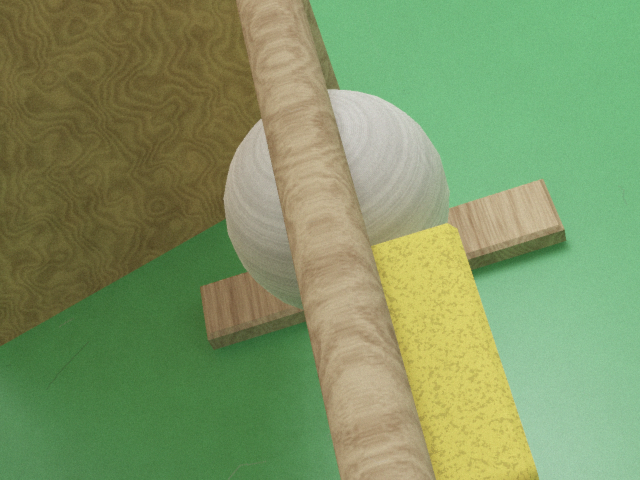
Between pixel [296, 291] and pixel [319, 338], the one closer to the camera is pixel [319, 338].
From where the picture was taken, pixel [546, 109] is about 0.539 m away.
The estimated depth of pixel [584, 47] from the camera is 0.556 m.
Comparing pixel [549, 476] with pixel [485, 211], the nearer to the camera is pixel [549, 476].
